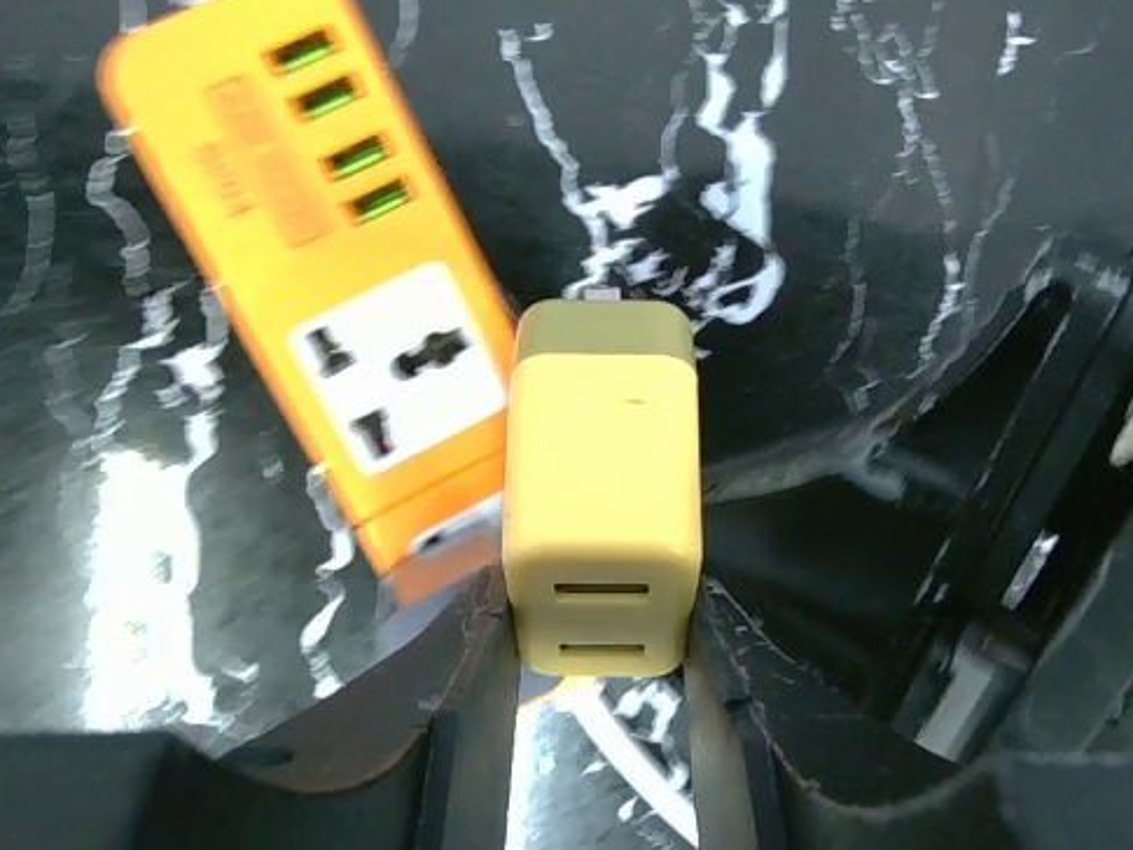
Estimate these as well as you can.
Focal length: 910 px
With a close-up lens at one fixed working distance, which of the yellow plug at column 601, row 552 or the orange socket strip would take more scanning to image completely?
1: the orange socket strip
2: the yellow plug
1
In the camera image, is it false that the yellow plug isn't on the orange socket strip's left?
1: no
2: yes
1
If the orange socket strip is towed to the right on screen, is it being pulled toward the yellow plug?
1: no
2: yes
2
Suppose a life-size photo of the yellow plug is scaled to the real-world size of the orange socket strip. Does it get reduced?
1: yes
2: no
2
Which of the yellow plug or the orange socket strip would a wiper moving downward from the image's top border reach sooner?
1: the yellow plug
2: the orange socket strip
2
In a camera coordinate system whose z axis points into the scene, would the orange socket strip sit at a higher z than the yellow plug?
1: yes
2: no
1
